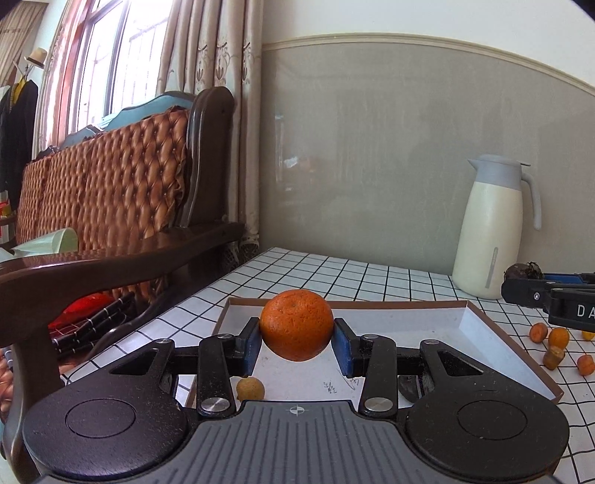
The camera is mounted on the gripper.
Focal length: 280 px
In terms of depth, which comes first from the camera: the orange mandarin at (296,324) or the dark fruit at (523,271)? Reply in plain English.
Between the orange mandarin at (296,324) and the dark fruit at (523,271), the lens is nearest to the orange mandarin.
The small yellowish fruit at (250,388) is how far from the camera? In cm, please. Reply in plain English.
The range from the camera to the small yellowish fruit at (250,388) is 21.8 cm.
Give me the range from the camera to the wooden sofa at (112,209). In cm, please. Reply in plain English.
In this image, the depth of the wooden sofa at (112,209) is roughly 61.8 cm.
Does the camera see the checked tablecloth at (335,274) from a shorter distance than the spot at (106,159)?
yes
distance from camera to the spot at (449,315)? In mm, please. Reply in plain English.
Seen from the camera, the spot at (449,315) lies at a depth of 341 mm.
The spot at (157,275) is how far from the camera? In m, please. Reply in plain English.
The distance from the camera to the spot at (157,275) is 0.417 m.
